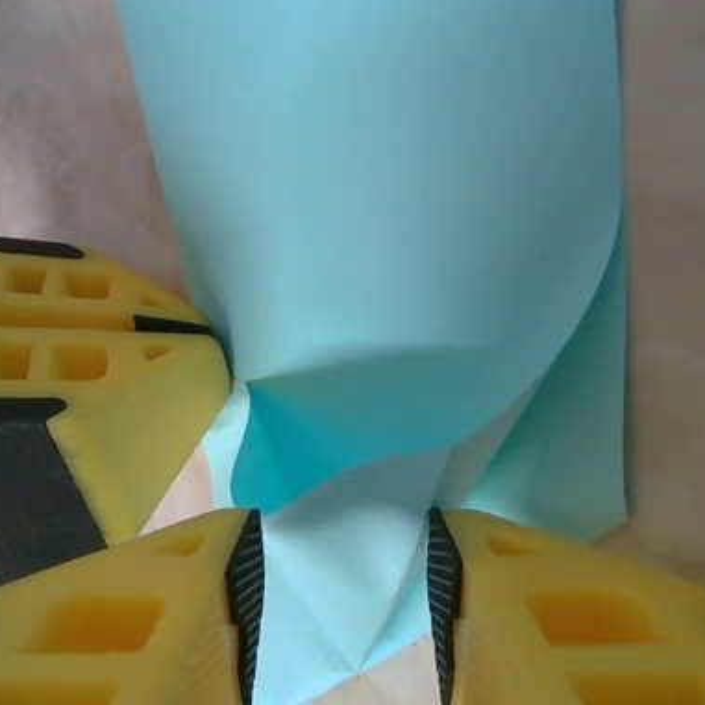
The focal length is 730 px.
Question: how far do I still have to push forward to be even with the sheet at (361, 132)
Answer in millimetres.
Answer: 36 millimetres

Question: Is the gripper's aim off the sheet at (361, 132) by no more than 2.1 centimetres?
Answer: No

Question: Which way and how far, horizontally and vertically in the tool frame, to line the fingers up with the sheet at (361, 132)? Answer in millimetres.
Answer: Right by 2 millimetres / up by 44 millimetres

